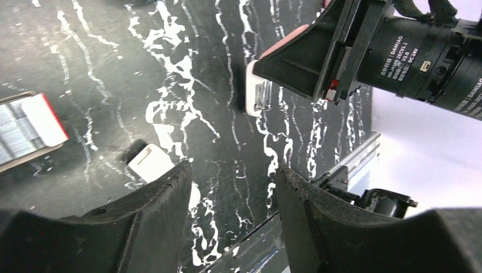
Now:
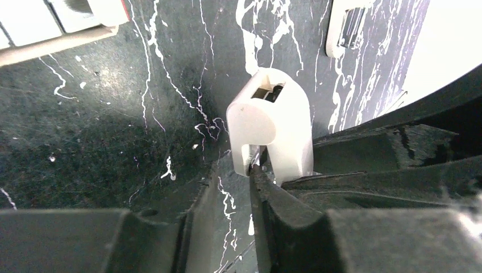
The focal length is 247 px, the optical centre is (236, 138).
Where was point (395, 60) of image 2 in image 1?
[344, 111]
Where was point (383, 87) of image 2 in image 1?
[337, 134]
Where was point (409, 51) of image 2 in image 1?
[364, 99]
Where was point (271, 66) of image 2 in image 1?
[185, 141]
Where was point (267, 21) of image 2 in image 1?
[174, 115]
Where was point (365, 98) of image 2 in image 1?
[312, 147]
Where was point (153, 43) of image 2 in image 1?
[89, 143]
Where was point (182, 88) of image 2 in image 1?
[112, 163]
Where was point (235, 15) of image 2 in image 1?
[145, 118]
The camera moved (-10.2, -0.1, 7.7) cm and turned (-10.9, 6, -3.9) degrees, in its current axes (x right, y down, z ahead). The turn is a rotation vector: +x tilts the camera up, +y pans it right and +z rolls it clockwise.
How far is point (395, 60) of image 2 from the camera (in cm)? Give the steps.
Match in image 1: (344, 111)
Lens distortion: small
Without the rotation = (344, 111) rotated by (10.9, -6, 3.9) degrees = (321, 71)
Disparity in x = 321 − 395 = -74 px
Pixels from centre = 321 − 236 = 85 px
Depth = (focal length × move right − pixels from centre × move ahead) ÷ disparity = (247 × (-10.2) − 85 × 7.7) ÷ (-74) = (-2519.4 − 654.5) ÷ (-74) = -3173.9 ÷ (-74) = 42.9 cm
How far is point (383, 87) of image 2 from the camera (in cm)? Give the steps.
Match in image 1: (337, 134)
Lens distortion: small
Without the rotation = (337, 134) rotated by (10.9, -6, 3.9) degrees = (311, 93)
Disparity in x = 311 − 383 = -72 px
Pixels from centre = 311 − 236 = 75 px
Depth = (focal length × move right − pixels from centre × move ahead) ÷ disparity = (247 × (-10.2) − 75 × 7.7) ÷ (-72) = (-2519.4 − 577.5) ÷ (-72) = -3096.9 ÷ (-72) = 43.0 cm
